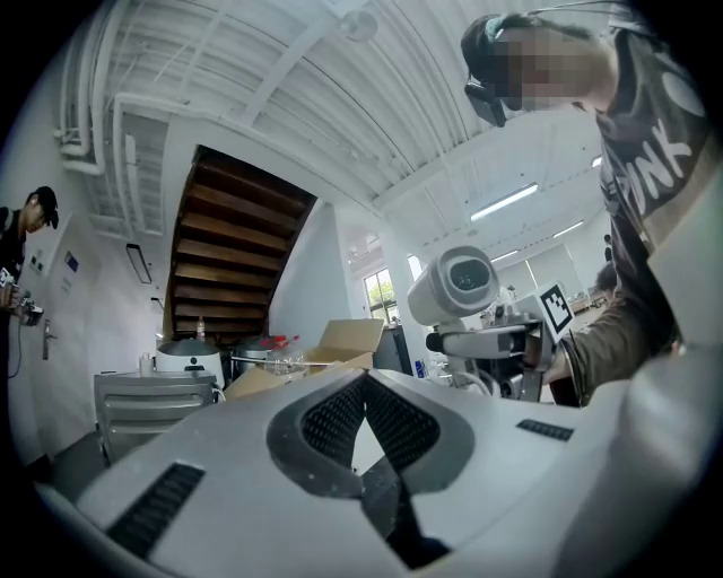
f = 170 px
Query: If you measured from the camera, how much farther would the spot at (408, 336) be than the spot at (477, 285)?
Result: 1.80 m
Query: If you measured from the camera, how much farther would the spot at (514, 255) be than the spot at (433, 147)?
Result: 2.75 m
Query: If you measured from the camera, how much farther would the spot at (441, 201) be than the spot at (224, 256)?
Result: 0.78 m
Query: Taking depth into account, what's the distance between the spot at (441, 201) and the spot at (258, 195)?
Result: 2.38 m
Query: What's the camera's distance to the spot at (258, 195)?
Result: 1.40 m
Query: distance the spot at (408, 336) and the spot at (477, 285)
Result: 1.94 m
